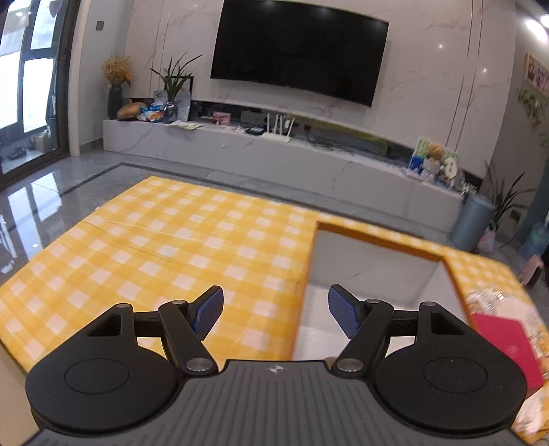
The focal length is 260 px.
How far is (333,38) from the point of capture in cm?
129.7

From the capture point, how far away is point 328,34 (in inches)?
50.75

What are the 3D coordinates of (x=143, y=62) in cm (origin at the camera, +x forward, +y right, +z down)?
(166.2, -115.4, -146.6)

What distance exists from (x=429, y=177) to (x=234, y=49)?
1645mm

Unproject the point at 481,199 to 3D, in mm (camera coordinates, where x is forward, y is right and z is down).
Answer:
(1313, 1388, -211)

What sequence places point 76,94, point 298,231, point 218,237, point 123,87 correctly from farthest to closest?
point 123,87 > point 76,94 > point 298,231 > point 218,237

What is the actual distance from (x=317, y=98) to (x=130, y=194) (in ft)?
4.974

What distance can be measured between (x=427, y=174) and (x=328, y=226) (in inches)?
65.13

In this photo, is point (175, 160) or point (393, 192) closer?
point (393, 192)

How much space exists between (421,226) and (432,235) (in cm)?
10.9

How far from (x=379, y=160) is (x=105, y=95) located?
2463mm

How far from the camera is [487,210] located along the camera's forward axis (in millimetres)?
1269

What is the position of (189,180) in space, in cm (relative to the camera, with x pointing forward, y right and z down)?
(161.0, -57.0, -33.1)

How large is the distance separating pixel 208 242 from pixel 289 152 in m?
1.324

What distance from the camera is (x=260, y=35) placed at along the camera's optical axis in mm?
1374

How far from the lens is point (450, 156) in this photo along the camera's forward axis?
154.6cm

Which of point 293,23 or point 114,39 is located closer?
point 293,23

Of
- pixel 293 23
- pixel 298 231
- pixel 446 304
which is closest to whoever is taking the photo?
pixel 446 304

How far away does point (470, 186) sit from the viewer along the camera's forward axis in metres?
1.589

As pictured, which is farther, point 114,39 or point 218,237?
point 114,39

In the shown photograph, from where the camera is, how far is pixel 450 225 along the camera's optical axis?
1594 mm

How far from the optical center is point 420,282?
34.5cm

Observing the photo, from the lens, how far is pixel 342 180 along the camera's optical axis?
5.406 ft
